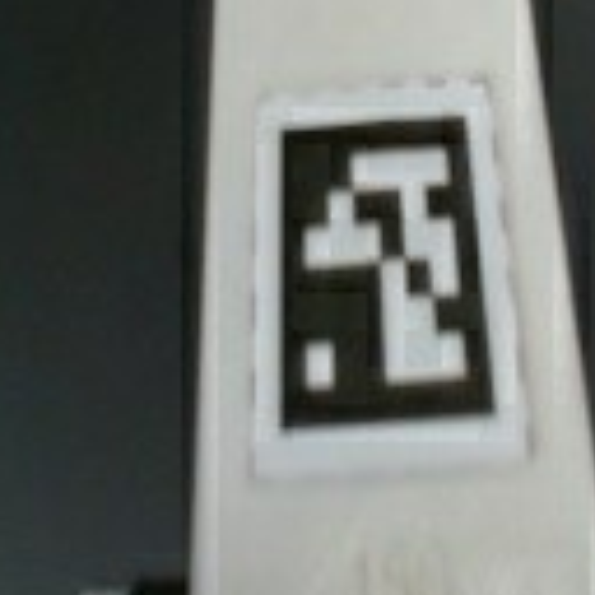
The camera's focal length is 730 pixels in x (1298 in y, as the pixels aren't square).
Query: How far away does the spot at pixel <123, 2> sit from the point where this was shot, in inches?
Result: Roughly 7.7in.
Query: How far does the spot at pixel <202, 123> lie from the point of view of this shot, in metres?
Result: Roughly 0.191m.
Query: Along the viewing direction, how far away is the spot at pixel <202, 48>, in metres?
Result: Roughly 0.191m.
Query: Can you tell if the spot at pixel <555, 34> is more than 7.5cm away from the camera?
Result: Yes.
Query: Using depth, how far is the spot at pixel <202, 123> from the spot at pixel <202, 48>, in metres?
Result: Roughly 0.011m.
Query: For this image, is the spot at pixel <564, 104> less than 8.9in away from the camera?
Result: Yes.
